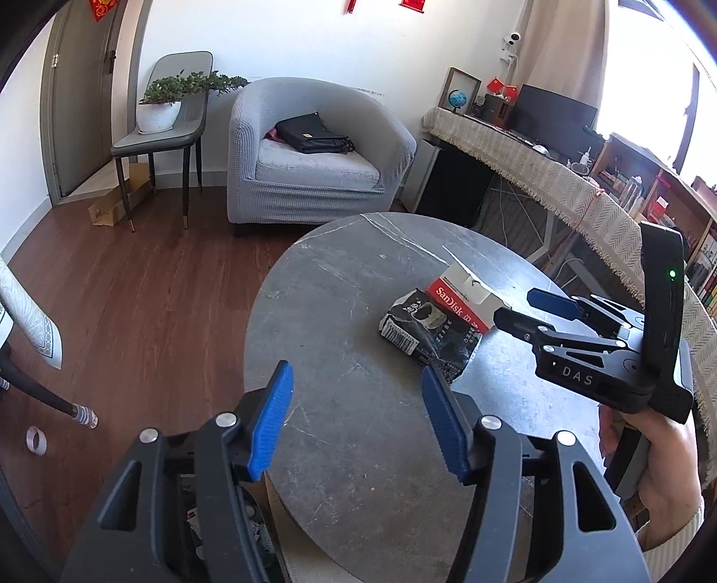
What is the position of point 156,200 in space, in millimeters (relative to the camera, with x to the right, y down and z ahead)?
(-1126, -543, 1180)

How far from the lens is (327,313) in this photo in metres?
0.224

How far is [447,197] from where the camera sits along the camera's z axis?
5.076 feet

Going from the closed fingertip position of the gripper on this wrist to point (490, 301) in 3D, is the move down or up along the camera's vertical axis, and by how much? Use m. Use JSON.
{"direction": "up", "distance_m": 0.031}

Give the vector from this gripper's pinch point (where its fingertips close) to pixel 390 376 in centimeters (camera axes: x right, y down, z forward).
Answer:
(2.6, 2.4, 6.5)

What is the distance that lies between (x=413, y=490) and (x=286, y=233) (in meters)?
1.192

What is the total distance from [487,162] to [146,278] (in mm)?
1527

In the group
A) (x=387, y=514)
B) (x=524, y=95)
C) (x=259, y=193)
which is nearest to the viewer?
(x=387, y=514)

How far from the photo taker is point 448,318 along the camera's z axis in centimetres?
22.3

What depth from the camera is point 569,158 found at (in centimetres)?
93.8

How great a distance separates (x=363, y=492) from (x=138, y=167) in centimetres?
179.0

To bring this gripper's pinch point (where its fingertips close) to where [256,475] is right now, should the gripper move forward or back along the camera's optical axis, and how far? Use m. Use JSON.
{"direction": "back", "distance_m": 0.068}

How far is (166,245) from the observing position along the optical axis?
3.160ft

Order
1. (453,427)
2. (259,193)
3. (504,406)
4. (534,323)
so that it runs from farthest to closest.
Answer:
(259,193), (504,406), (534,323), (453,427)

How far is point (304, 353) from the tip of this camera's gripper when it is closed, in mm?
71

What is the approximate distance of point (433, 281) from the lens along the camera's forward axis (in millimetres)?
294

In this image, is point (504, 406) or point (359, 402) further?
point (504, 406)

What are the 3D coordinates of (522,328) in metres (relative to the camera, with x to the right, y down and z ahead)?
(0.120, 0.023, 0.172)

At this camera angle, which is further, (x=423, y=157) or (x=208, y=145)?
(x=423, y=157)

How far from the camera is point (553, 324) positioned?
303 mm

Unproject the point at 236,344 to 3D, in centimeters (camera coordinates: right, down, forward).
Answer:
(-35.2, 13.9, 75.4)

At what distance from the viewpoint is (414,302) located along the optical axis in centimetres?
22.5

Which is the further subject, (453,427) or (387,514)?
(387,514)

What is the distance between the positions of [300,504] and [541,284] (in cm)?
43.6

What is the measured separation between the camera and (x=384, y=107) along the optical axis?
3.461 ft

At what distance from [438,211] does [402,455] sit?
1.667 m

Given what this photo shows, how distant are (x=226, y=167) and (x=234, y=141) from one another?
28.74 inches
